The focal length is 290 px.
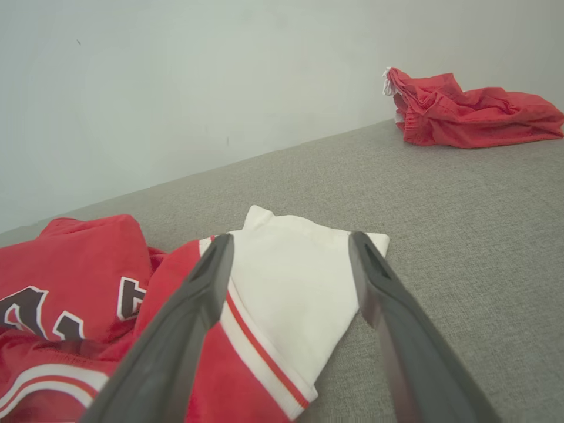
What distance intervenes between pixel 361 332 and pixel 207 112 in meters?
0.546

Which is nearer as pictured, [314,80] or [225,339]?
[225,339]

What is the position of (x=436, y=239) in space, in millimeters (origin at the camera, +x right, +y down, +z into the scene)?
(112, 20, 198)

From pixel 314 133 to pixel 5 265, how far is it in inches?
20.49

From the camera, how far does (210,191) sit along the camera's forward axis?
0.380m

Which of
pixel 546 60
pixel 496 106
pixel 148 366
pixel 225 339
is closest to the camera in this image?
pixel 148 366

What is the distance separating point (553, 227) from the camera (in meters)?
0.179

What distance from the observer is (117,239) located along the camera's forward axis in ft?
0.691

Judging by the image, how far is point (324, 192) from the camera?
0.291 meters

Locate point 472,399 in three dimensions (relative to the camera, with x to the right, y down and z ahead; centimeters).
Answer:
(3.5, 3.5, 4.7)

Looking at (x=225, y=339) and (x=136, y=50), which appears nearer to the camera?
(x=225, y=339)

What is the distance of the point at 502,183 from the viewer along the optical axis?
0.228 meters

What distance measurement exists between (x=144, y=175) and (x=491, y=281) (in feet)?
2.198

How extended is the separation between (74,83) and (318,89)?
1.520ft

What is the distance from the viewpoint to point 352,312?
0.545ft

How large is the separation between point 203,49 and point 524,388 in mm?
621

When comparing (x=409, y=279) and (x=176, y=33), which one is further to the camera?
(x=176, y=33)

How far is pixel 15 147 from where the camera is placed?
63.3 centimetres

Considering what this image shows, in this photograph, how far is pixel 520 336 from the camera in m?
0.131

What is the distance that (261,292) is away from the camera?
7.39 inches

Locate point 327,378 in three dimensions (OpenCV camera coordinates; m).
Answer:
(0.024, 0.090, 0.145)

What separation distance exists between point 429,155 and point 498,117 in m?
0.069

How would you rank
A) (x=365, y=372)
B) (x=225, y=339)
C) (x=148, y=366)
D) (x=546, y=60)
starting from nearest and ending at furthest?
(x=148, y=366), (x=365, y=372), (x=225, y=339), (x=546, y=60)
